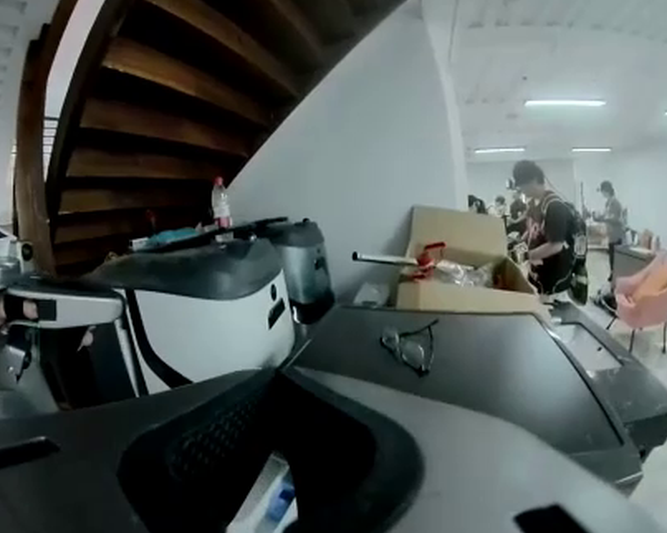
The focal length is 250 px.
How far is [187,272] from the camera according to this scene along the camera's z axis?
1.788 ft

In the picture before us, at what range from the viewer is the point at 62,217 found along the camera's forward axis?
89.5 centimetres

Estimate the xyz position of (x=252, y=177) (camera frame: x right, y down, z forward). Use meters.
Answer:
(-0.618, -0.689, 1.783)

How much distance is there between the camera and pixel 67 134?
0.563m

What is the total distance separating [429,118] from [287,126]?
0.979m

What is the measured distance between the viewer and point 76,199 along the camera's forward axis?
89.2 centimetres

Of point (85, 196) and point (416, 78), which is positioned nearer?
point (85, 196)

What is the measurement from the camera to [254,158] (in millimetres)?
1732

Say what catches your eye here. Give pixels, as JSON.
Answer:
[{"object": "drawer", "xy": [265, 512]}]

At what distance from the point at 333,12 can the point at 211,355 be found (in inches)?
68.39

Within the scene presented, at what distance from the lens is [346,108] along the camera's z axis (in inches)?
59.15

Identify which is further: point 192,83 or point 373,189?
point 373,189

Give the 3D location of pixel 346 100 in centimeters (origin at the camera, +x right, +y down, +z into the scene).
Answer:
(12.6, -111.1, 148.5)

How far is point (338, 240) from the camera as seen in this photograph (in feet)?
5.863

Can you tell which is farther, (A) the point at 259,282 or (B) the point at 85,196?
(B) the point at 85,196

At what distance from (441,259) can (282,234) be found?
757 millimetres

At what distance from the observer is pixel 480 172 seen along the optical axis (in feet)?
18.140

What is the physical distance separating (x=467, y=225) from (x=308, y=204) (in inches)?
41.71
